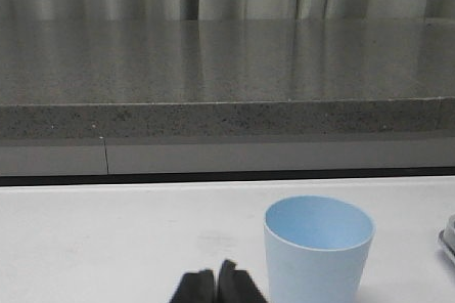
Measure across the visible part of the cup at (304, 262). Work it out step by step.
Physical size ≈ 6.4 cm
Edges: (266, 251), (359, 279)
Apparent size = √((359 - 266)² + (279 - 251)²) = 97 px
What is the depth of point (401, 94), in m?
0.552
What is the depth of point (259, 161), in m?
0.577
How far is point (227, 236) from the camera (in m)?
0.474
